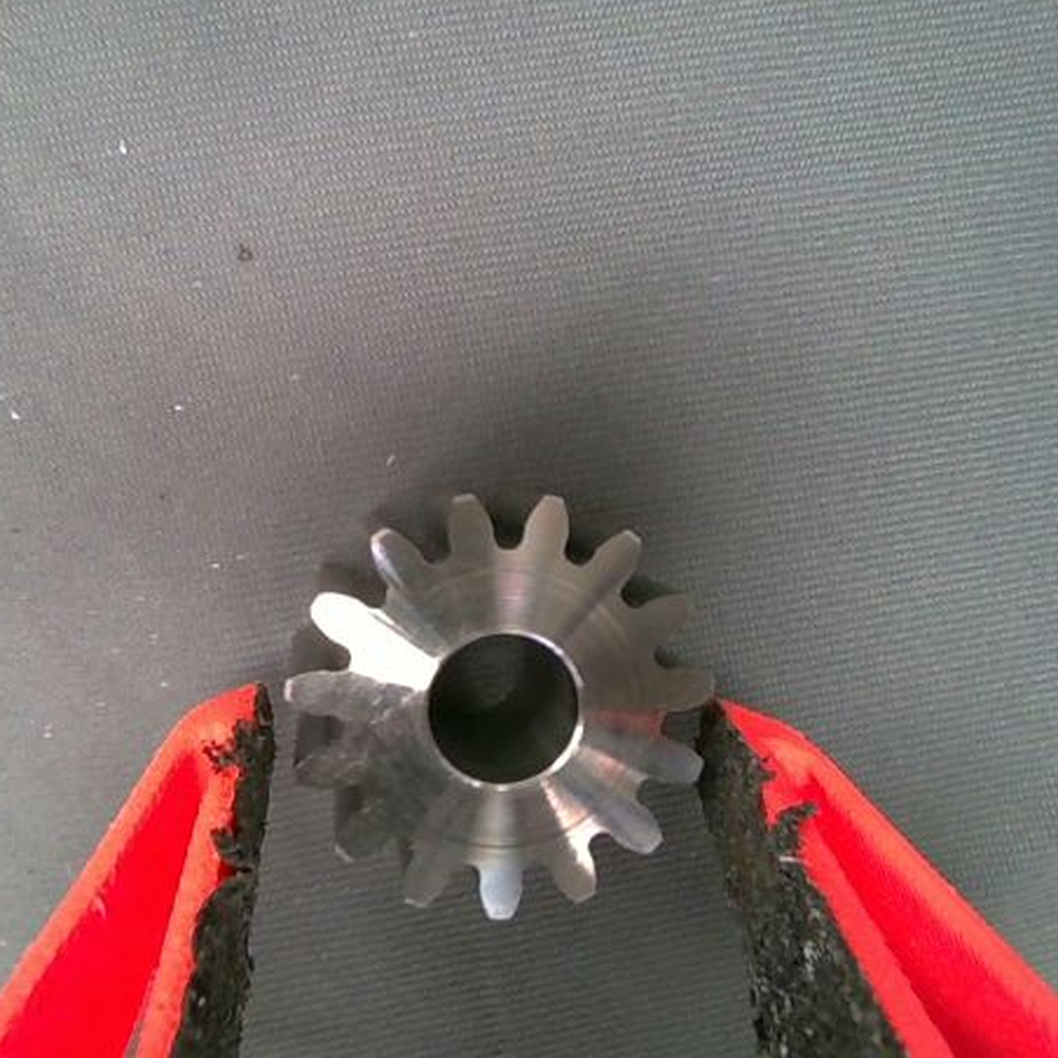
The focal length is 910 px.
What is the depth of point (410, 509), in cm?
10.9
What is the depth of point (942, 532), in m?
0.115
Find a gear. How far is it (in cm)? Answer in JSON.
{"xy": [497, 705], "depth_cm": 9.6}
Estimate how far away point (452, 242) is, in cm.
10.8
